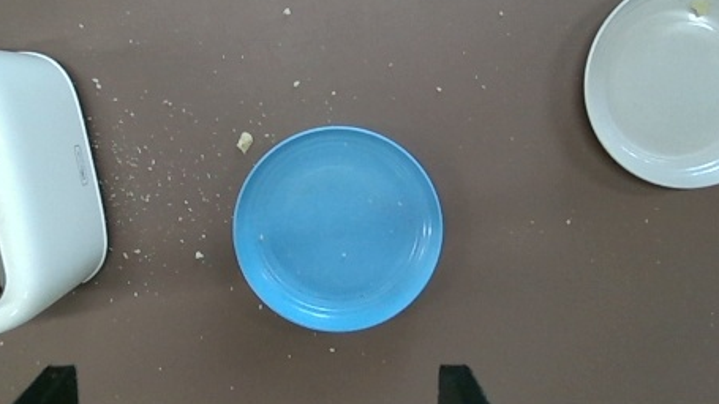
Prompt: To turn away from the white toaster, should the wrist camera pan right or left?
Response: right

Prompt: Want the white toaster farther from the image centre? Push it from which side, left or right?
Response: right

